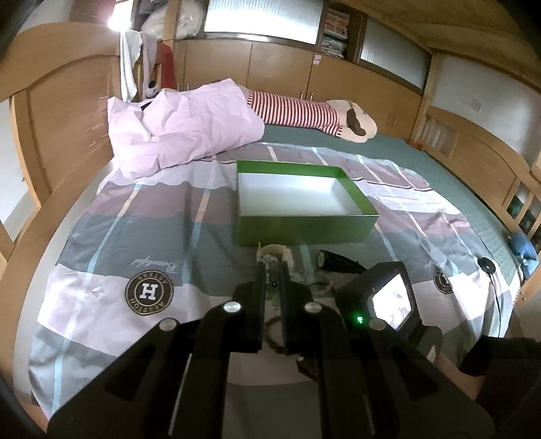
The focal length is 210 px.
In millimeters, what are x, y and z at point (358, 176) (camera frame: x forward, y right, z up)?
(662, 301, 130)

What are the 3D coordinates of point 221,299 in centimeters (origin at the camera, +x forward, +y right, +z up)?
(27.5, -7.0, -12.2)

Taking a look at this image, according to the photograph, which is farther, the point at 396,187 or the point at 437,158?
the point at 437,158

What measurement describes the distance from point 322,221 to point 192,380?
0.332m

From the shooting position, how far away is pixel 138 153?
436mm

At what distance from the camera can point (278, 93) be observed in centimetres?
111.5

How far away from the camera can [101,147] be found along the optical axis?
1.377 feet

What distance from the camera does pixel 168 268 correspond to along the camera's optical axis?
0.297m

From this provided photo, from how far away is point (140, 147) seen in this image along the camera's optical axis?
0.438 meters

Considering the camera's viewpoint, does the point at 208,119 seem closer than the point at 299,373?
No

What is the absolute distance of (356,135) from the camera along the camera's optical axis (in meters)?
0.979

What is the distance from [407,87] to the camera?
1171 millimetres

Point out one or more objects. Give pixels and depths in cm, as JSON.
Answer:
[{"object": "green box", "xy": [306, 233], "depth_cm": 36.5}]

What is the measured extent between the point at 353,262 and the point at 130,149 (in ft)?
1.879

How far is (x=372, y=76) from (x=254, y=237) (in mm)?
1448

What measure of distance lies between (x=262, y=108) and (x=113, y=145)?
73.6 cm

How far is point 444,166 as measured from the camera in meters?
1.141

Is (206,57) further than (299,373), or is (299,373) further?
(206,57)
